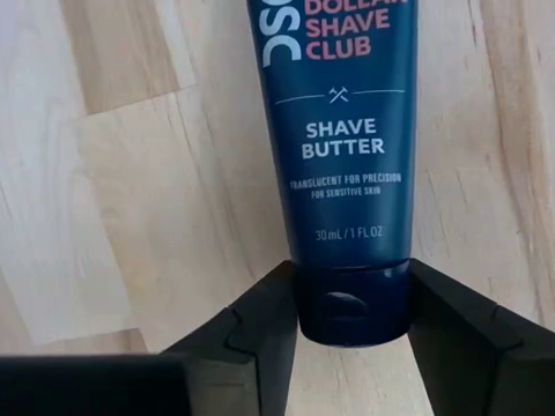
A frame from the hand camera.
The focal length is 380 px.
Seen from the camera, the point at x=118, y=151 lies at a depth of 11.4 cm.
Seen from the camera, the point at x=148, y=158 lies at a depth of 11.2 cm.
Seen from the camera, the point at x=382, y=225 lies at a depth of 8.1 cm.
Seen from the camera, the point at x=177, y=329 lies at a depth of 12.3 cm.
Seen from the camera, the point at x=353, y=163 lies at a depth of 8.0 cm.
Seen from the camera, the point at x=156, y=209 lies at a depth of 11.5 cm.
